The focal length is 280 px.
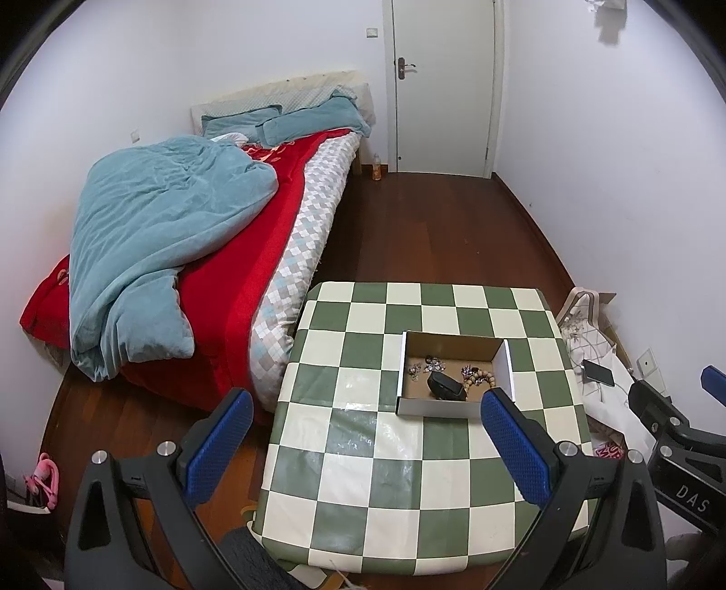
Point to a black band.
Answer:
(446, 386)

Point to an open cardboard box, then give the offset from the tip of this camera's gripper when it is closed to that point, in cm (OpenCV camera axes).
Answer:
(456, 343), offset (15.7, 2.6, 32.9)

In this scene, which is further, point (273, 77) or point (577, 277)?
point (273, 77)

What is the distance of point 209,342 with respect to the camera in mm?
506

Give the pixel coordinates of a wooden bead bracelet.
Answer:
[479, 379]

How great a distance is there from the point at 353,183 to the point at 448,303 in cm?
184.1

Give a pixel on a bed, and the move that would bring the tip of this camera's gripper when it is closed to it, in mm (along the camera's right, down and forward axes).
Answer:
[181, 254], offset (-452, -165, 437)

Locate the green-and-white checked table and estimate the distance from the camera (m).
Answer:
[363, 476], 0.364 m

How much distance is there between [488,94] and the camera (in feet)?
5.19

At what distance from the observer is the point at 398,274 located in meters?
1.34

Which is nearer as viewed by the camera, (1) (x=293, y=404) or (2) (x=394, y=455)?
(2) (x=394, y=455)

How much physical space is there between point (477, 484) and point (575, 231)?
1345 millimetres

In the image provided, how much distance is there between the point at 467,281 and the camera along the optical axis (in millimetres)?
1291

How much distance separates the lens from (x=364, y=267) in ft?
4.54

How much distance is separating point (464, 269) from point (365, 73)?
5.590 feet

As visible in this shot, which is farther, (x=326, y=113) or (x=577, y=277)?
(x=326, y=113)

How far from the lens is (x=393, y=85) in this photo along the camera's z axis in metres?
1.64

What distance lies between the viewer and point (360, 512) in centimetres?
32.5

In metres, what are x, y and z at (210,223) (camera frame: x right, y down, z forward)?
(-0.428, -0.234, 0.659)

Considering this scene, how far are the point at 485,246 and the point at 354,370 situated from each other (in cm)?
130.4

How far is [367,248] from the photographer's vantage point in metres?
1.49

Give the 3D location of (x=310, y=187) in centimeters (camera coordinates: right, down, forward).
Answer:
(-20.9, -46.1, 98.2)
